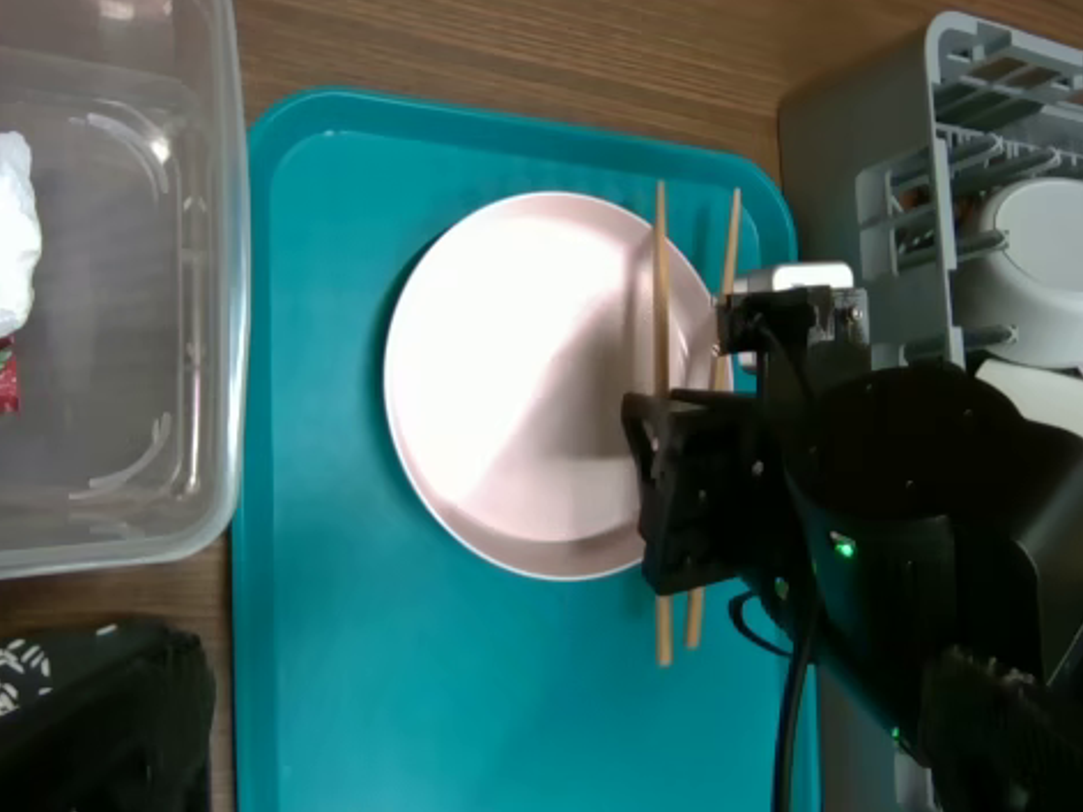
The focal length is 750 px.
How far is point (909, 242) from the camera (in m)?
0.392
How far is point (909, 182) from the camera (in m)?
0.390
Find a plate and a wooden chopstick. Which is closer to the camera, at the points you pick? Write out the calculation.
Plate: pixel (518, 348), depth: about 36.7 cm
Wooden chopstick: pixel (734, 224), depth: about 41.2 cm
Comparison: 36.7 < 41.2
Answer: plate
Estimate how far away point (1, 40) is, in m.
0.275
